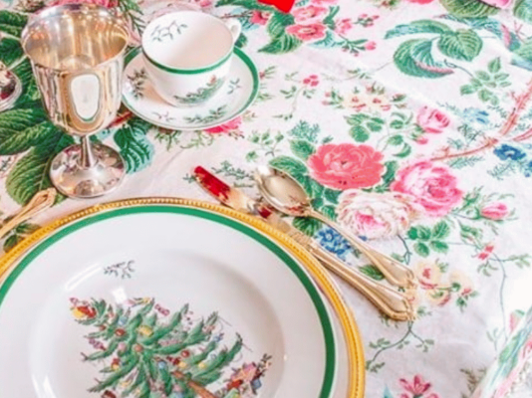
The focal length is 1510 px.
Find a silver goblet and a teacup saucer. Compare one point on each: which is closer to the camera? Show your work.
Silver goblet: at (79, 89), depth ≈ 132.2 cm
Teacup saucer: at (194, 113), depth ≈ 148.1 cm
Compare the depths: 132.2 < 148.1
Answer: silver goblet
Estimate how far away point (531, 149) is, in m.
1.440
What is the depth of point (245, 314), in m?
1.280
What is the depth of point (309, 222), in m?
1.374
